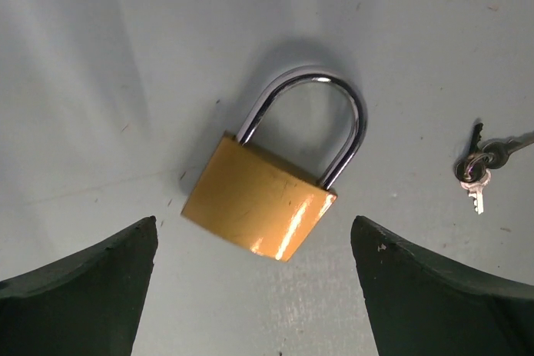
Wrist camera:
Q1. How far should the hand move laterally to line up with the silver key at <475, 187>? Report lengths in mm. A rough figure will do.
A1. 123 mm right.

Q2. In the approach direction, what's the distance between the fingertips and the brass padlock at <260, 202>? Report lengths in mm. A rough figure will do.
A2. 16 mm.

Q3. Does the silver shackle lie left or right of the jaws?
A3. Right.

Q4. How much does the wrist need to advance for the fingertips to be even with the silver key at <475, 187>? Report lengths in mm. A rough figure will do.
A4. 33 mm.

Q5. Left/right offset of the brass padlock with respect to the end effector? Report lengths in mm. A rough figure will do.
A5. 3 mm right.

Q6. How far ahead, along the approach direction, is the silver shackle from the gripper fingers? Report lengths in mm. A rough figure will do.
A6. 55 mm.

